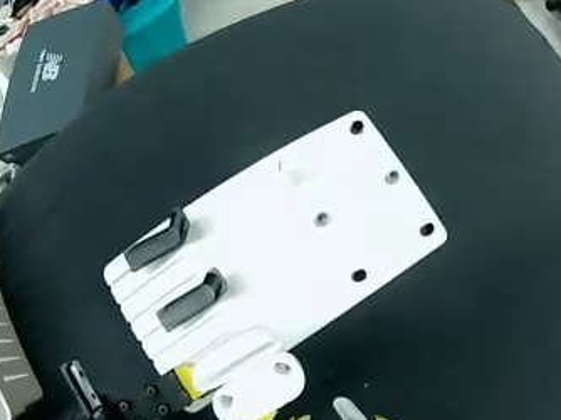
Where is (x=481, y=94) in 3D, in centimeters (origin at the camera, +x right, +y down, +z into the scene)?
(23.3, -15.4, 36.9)

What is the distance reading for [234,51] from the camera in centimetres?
38.1

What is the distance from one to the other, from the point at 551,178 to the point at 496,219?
11.4 cm

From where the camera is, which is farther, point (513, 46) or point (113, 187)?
point (513, 46)

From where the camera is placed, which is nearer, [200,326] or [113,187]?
[200,326]

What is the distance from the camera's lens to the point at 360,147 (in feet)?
1.109

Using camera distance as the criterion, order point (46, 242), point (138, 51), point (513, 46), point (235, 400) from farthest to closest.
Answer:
point (138, 51), point (513, 46), point (46, 242), point (235, 400)

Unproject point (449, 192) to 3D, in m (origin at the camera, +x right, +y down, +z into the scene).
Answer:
(0.170, -0.023, 0.334)

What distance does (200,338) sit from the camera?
293 mm

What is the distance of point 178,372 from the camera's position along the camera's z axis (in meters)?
0.162

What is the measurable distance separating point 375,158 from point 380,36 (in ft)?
0.581

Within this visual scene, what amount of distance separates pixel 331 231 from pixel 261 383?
0.182m

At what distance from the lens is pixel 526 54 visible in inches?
15.56

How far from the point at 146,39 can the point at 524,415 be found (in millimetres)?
1328

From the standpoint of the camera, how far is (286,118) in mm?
355

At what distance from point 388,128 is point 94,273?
0.331 meters

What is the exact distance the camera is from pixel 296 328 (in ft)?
0.968

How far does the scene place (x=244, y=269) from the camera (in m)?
0.309

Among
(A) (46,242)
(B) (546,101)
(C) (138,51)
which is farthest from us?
(C) (138,51)

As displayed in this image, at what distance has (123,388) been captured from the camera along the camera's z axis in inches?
11.39

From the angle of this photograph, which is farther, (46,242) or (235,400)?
(46,242)

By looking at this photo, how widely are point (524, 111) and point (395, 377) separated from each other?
14.36 inches

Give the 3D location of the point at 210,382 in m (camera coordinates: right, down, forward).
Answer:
(-0.036, 0.080, 0.153)
